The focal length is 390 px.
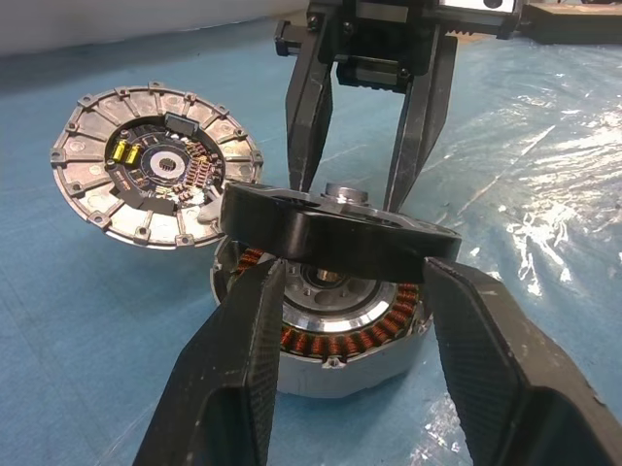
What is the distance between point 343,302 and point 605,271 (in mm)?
160

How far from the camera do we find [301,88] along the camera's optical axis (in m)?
0.16

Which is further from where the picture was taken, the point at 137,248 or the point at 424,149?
the point at 137,248

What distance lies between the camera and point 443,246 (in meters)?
0.12

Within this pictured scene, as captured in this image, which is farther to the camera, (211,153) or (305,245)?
(211,153)

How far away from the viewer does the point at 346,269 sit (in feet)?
0.33

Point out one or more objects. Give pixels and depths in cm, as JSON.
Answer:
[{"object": "motor housing", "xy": [327, 335], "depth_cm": 13.6}, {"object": "lid", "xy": [155, 167], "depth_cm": 17.7}]

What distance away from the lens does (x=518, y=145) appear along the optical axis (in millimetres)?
327

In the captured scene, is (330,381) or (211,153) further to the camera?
(211,153)

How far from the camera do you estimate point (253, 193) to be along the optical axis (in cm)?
10.4

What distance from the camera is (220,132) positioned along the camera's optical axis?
0.20 metres

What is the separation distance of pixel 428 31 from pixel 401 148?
50 mm

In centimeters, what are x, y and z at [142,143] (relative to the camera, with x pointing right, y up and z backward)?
(-8.1, 4.5, -18.0)

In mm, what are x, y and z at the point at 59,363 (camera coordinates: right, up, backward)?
(-106, -54, -157)

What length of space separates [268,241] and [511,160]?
0.28 meters

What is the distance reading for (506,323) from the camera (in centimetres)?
6.9

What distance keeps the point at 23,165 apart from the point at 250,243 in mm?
278

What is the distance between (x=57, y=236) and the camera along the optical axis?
22.1 centimetres
